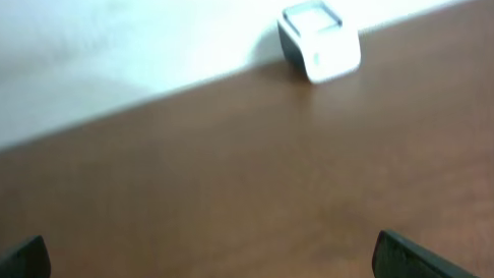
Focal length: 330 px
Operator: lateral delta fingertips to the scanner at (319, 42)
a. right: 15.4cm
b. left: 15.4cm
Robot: a
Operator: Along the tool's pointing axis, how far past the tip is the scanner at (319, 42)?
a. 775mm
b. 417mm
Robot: b
